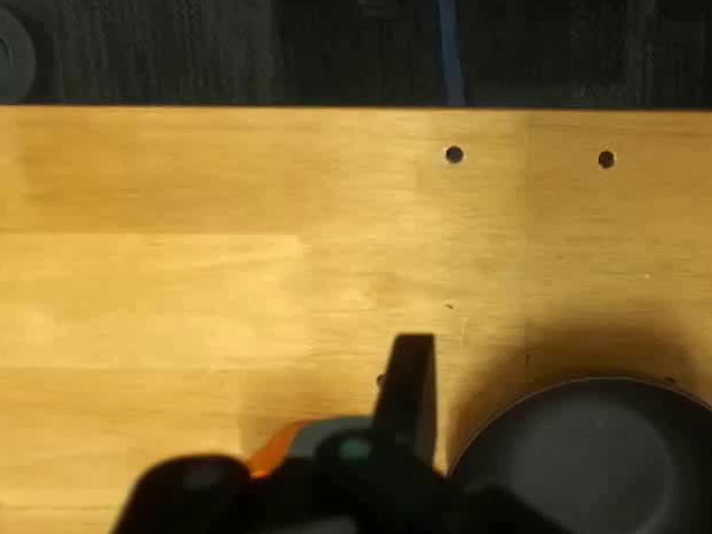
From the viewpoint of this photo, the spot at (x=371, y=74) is 1190 millimeters away.
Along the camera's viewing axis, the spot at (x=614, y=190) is 436 millimeters out.
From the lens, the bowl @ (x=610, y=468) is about 466 millimeters away.
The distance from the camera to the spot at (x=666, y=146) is 427 millimeters.
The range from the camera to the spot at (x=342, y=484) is 109 millimeters.
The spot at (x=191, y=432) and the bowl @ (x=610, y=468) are 241 millimeters apart.
